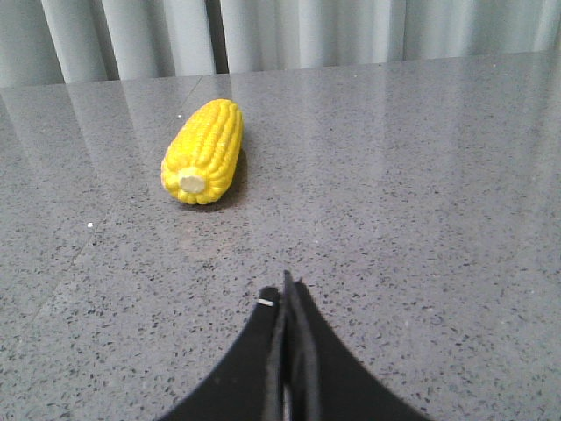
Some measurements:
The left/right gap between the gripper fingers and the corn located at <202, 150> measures 2.2 inches left.
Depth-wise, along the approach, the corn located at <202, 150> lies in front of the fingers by 7.4 inches.
